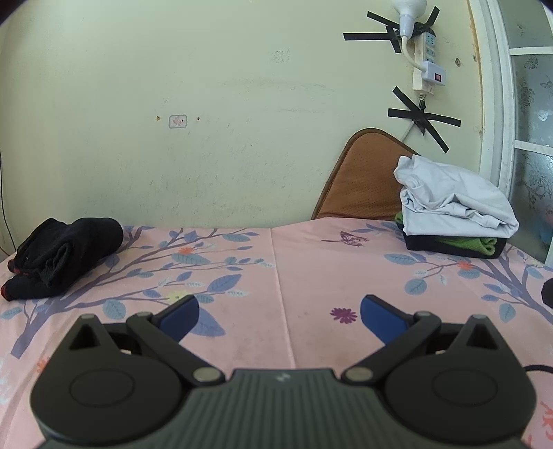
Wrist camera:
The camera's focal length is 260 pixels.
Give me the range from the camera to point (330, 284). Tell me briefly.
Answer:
Around 11.2 inches.
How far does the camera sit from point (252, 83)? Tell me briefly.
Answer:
Estimated at 15.4 inches.
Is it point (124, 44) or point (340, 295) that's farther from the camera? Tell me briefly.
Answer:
Point (124, 44) lies farther out.
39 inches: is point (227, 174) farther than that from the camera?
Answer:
no
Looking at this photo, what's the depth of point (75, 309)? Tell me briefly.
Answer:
Looks like 8.1 inches.
